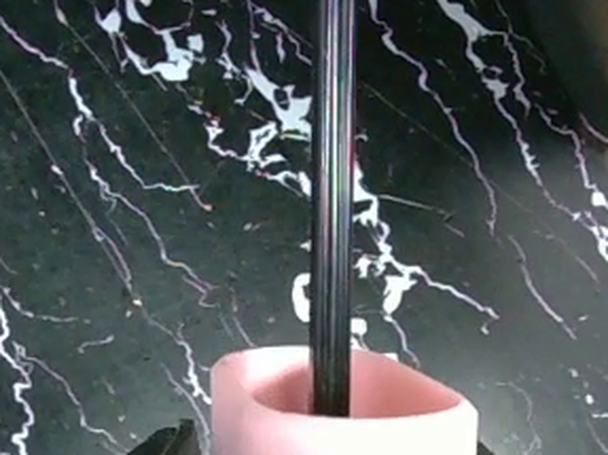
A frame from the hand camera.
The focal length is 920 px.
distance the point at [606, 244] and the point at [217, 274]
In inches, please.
7.2 in
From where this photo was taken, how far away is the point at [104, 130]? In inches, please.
14.5 in
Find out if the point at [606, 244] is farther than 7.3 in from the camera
yes
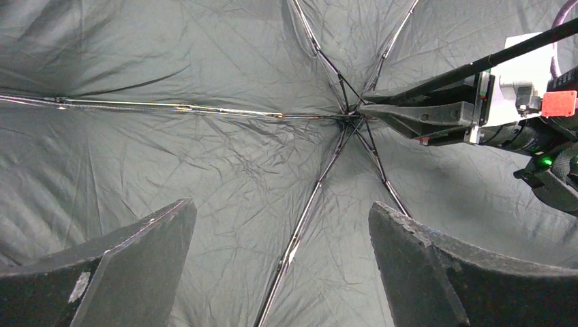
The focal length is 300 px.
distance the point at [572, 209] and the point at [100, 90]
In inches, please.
20.5 in
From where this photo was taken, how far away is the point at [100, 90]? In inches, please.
12.6 in
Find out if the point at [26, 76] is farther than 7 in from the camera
yes
